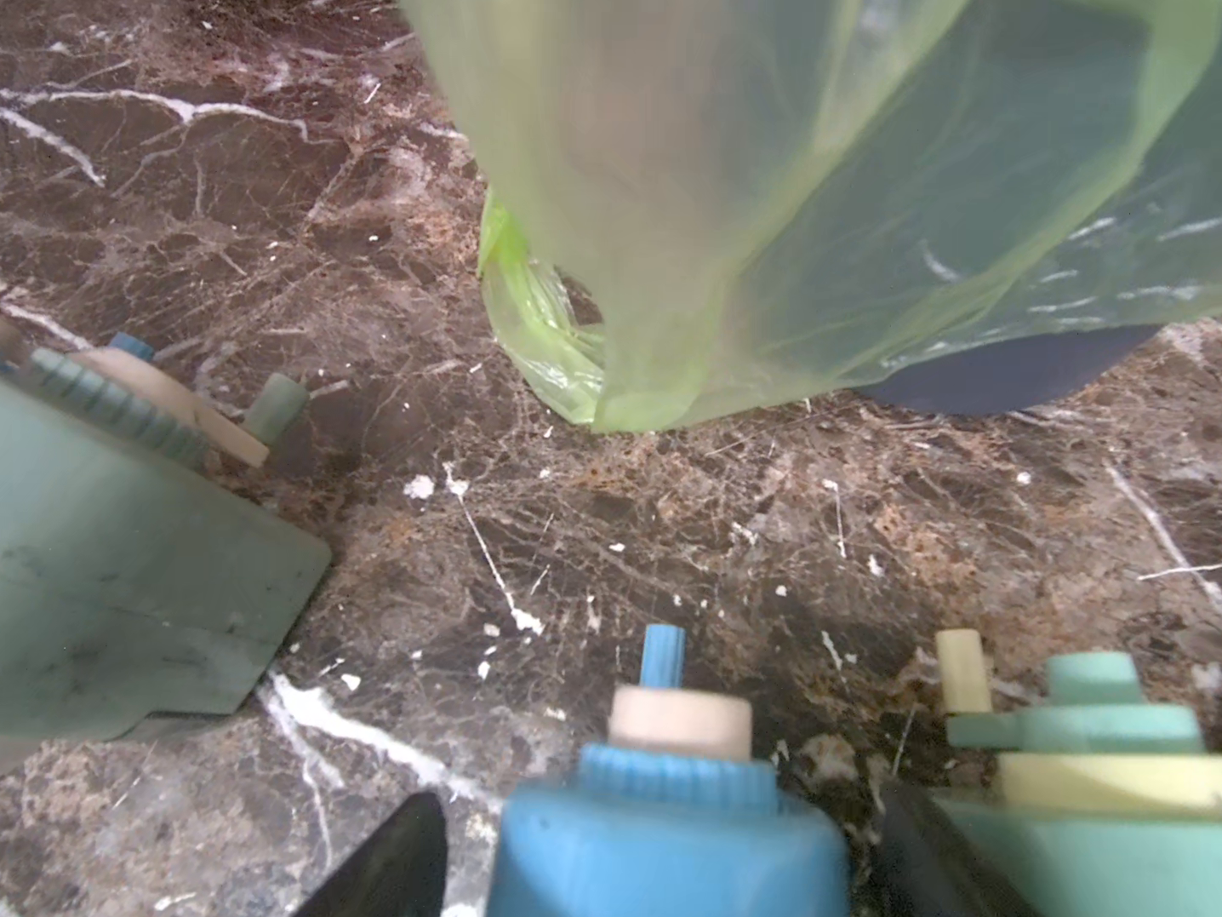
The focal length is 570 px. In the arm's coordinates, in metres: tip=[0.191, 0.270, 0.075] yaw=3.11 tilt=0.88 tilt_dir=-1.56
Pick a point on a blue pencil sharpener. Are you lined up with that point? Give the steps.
Blue pencil sharpener: at (663, 877)
Where the gripper would land if lowered straight down: (667, 819)
Offset right in the image ~ 0.000 m
Offset up in the image ~ -0.004 m
Image right, in the arm's axes = (cos(yaw), sin(yaw)) = (cos(3.11), sin(3.11)) = (-1.000, 0.032)
Image up, in the arm's axes = (-sin(yaw), cos(yaw)) = (-0.032, -1.000)
Move = offset right * image right + offset up * image up = 0.000 * (-1.000, 0.032) + (-0.004) * (-0.032, -1.000) = (0.000, 0.004) m
Target = tip + move = (0.191, 0.270) + (0.000, 0.004) = (0.191, 0.274) m
Length of the move = sqrt(0.000**2 + 0.004**2) = 0.004 m
Lined up (within 0.02 m)? 0.004 < 0.02, so yes
